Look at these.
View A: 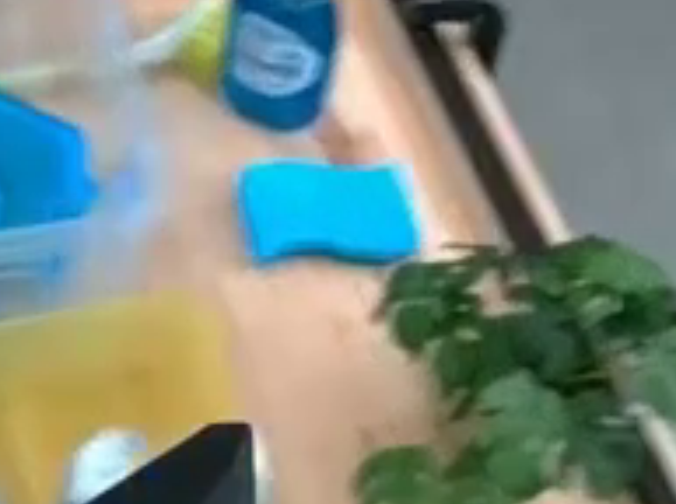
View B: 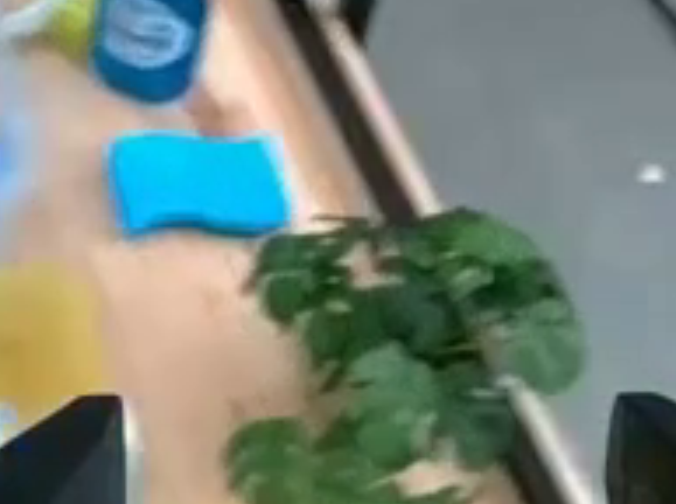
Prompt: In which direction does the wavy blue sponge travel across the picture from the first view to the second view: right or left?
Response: Left.

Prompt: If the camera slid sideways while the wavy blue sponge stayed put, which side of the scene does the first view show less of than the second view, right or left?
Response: Right.

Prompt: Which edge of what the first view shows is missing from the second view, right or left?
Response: Left.

